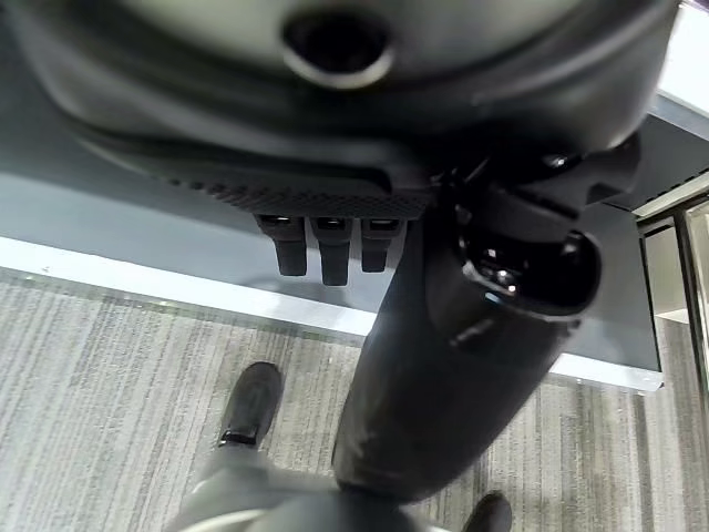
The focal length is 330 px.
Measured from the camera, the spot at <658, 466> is 69.1 centimeters away.
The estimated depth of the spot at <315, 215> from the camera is 8.2 centimeters.
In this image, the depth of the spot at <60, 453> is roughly 47.3 centimeters.
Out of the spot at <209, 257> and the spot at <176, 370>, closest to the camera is the spot at <209, 257>.
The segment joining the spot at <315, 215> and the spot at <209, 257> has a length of 38.9 centimeters.
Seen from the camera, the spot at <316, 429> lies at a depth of 55.3 centimeters.
